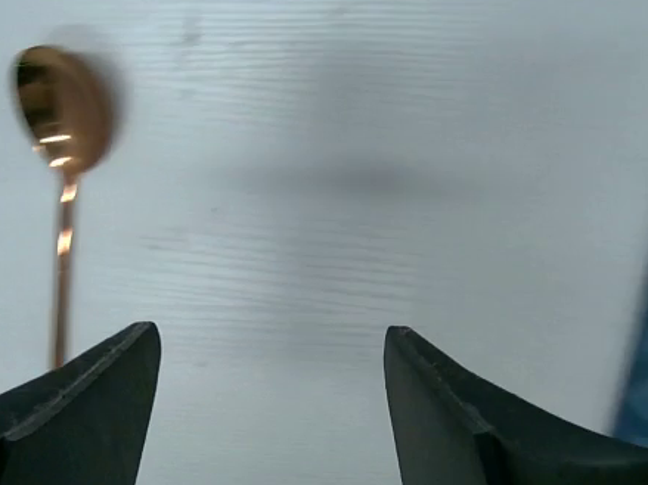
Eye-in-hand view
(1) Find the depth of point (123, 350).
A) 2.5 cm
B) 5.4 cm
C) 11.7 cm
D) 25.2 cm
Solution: C) 11.7 cm
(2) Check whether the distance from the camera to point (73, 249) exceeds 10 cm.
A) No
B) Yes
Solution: B) Yes
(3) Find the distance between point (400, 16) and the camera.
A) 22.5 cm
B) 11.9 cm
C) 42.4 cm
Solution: A) 22.5 cm
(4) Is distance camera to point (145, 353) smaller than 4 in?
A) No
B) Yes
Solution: A) No
